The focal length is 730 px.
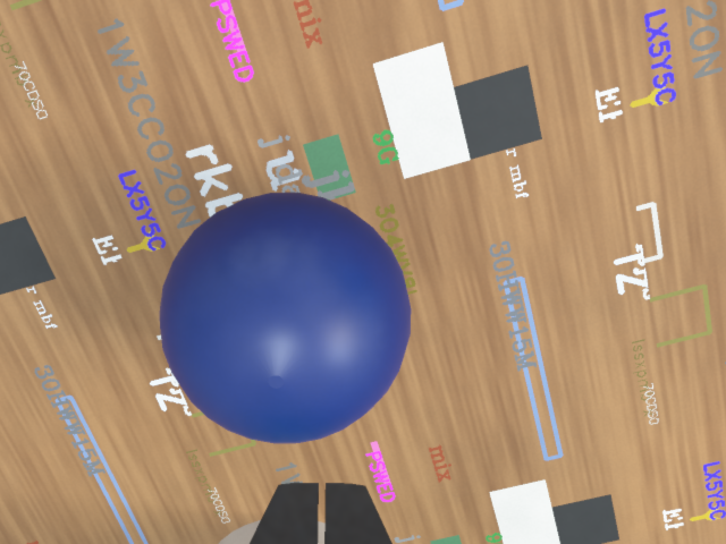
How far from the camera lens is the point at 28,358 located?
0.236 metres

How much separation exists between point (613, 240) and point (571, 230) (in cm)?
1.3

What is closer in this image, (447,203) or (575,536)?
(447,203)

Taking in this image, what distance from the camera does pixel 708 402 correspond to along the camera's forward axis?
0.816 ft

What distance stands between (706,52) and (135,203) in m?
0.168

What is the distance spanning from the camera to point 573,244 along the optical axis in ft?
0.739

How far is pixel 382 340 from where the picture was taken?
174mm

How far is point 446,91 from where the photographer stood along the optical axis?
0.206 m

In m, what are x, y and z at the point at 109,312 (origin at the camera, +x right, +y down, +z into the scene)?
(-0.081, 0.013, 0.230)

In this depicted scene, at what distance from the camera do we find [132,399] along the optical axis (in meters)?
0.243

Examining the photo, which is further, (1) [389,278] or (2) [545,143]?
(2) [545,143]

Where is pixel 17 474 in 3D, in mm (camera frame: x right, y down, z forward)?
(-123, 72, 254)

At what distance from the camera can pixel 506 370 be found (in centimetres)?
24.2

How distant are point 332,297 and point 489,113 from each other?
0.079 metres

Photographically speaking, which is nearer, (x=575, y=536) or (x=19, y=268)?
(x=19, y=268)

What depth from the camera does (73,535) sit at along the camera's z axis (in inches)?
10.44

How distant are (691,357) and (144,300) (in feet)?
0.582

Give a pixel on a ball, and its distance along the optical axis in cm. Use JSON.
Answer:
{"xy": [285, 317], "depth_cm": 16.2}
